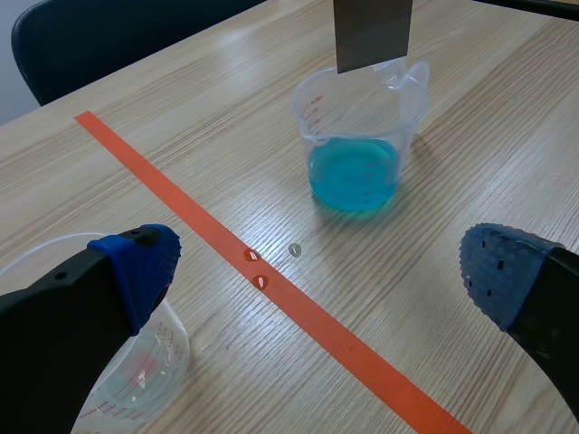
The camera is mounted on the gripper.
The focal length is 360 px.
I need to know which is nearer the camera, the little pale teal liquid at (x=353, y=171) or the strip at (x=376, y=374).
strip
teleop here, will the little pale teal liquid at (x=353, y=171) fit between the pads at 4.5 inches open? Reply YES or NO.
YES
